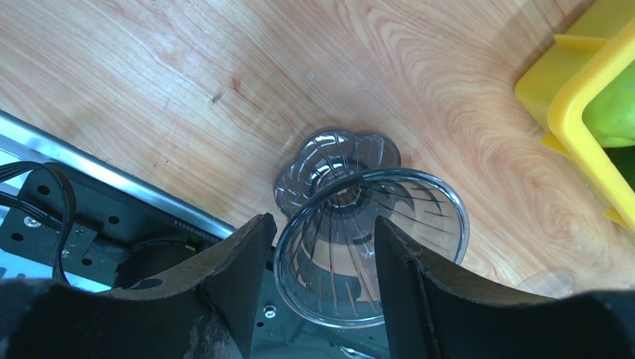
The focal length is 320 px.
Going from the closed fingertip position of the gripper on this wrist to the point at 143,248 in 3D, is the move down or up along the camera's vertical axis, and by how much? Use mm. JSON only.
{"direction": "down", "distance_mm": 26}

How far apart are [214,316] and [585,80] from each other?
0.207m

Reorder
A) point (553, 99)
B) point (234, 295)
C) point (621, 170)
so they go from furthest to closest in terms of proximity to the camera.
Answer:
point (621, 170) → point (553, 99) → point (234, 295)

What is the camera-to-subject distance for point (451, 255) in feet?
0.585

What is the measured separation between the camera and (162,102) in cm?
18.9

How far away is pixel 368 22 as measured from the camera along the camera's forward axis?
190mm

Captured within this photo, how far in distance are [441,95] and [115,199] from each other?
0.226m

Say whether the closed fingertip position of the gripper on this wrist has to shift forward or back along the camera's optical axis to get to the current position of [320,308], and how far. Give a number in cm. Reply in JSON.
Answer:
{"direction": "forward", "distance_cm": 4.0}

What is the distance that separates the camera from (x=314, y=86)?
202 mm

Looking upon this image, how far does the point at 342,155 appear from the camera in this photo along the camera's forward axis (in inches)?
8.58

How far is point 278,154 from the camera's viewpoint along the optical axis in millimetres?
219

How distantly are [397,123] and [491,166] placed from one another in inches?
3.72

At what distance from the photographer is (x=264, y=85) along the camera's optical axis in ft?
0.642

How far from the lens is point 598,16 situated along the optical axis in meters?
0.200

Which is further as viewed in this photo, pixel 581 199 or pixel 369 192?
pixel 581 199

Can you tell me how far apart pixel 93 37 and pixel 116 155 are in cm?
6.7

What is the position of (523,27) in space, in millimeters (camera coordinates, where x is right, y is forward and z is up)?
(130, 209, 101)

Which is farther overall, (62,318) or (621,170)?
(621,170)

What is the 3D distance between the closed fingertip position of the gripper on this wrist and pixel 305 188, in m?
0.075

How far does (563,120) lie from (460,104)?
0.215ft

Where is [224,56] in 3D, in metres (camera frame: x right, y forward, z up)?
(-0.056, 0.184, 0.072)

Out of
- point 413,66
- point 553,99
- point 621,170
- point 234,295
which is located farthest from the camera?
point 621,170

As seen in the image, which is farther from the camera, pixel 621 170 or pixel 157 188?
pixel 621 170

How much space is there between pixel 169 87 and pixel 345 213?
13.5cm

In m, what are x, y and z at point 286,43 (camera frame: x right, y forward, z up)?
(-0.021, 0.187, 0.080)

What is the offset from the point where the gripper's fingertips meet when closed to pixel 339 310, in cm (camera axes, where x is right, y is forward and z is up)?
(1.1, 4.3, -5.9)

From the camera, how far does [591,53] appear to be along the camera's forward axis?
7.17 inches
